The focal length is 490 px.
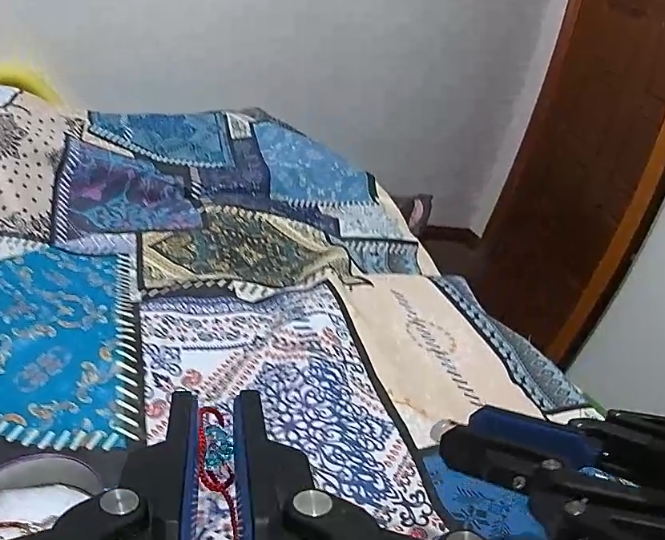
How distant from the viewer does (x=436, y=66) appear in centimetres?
183.6

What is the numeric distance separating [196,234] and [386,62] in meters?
1.451

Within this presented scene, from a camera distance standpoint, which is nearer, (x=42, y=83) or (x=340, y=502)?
(x=340, y=502)

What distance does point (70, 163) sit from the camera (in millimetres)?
585

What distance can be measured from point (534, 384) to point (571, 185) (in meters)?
1.737

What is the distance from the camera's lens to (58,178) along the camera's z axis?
56.5 centimetres

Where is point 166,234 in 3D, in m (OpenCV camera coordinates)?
(-0.180, -0.040, 0.516)

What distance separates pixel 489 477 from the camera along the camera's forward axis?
16.7cm

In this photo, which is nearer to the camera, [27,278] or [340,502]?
[340,502]

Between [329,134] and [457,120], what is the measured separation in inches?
25.00

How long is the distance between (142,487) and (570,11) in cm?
246.4

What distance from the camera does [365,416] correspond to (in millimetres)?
309

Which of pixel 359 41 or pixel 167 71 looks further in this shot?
pixel 359 41

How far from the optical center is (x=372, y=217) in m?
0.803

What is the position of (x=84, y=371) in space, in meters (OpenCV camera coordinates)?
(-0.163, 0.069, 0.294)

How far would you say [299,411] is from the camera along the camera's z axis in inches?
11.26

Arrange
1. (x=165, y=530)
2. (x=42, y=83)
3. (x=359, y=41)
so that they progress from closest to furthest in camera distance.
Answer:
(x=165, y=530)
(x=42, y=83)
(x=359, y=41)

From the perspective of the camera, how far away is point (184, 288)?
1.332 feet

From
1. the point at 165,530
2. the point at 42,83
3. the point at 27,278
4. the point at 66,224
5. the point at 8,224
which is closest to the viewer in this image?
the point at 165,530

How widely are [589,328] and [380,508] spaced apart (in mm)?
1287

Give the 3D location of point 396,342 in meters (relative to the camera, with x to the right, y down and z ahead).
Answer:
(0.056, 0.061, 0.421)

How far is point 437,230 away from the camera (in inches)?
94.59

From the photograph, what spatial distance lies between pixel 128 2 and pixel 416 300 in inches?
48.95
